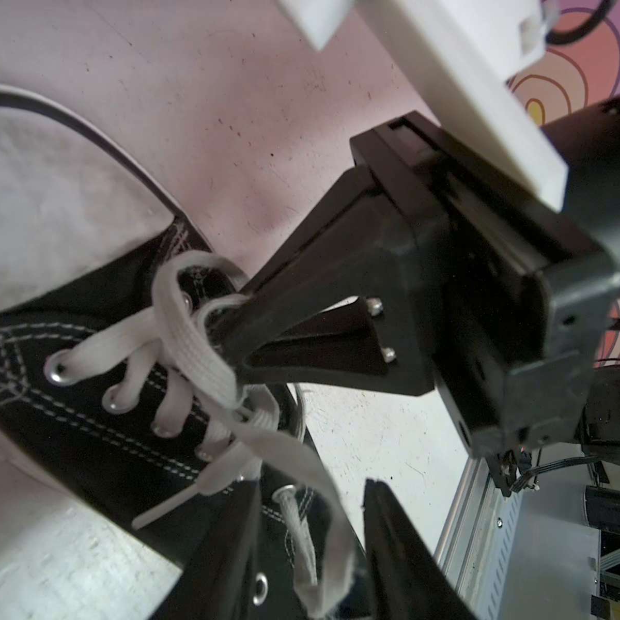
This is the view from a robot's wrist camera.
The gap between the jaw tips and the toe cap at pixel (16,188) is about 108mm.
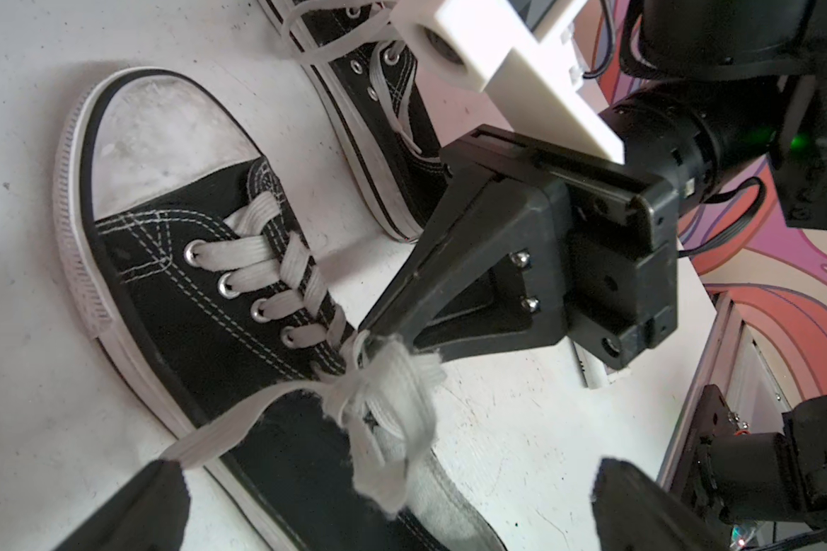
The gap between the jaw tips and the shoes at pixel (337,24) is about 242mm.
